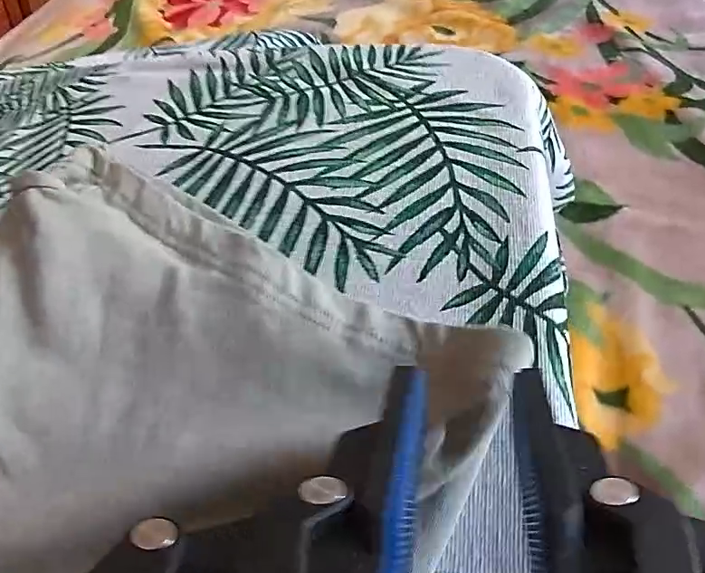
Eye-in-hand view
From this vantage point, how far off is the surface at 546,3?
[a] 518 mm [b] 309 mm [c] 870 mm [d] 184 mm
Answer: c
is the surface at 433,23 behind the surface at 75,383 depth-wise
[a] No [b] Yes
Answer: b
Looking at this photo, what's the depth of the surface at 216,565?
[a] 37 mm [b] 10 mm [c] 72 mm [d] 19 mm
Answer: c
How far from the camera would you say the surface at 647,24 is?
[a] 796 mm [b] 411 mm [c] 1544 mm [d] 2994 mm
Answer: a
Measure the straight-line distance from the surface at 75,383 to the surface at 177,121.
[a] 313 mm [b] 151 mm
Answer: b
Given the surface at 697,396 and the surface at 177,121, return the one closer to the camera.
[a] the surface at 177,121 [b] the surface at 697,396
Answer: a
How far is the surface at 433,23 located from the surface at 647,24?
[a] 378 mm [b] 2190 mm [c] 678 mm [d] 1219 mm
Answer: a
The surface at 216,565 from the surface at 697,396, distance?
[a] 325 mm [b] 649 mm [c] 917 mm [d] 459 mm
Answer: d
